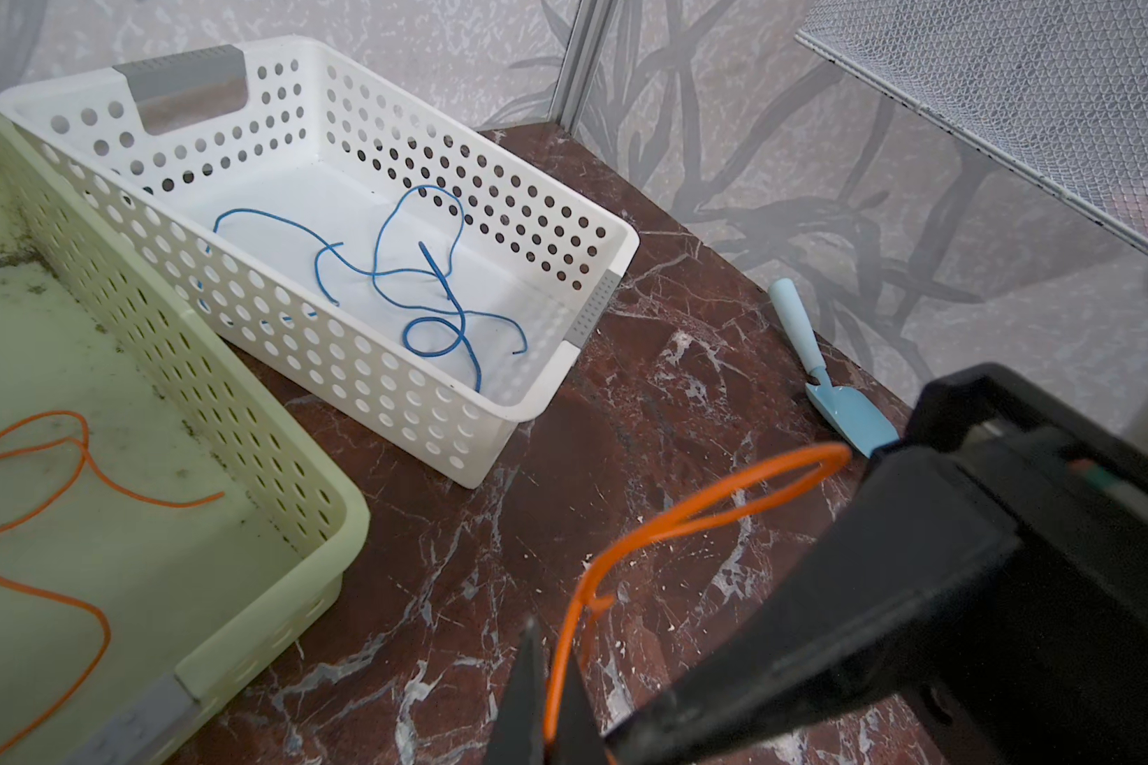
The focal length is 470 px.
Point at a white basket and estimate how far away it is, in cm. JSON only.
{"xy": [328, 142], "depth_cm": 39.9}
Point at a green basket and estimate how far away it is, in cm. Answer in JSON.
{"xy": [30, 317], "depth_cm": 24.9}
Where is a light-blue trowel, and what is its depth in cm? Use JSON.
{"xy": [845, 407], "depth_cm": 43.3}
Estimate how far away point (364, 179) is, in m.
0.404
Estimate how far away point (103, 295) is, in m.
0.234
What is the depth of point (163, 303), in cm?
19.1
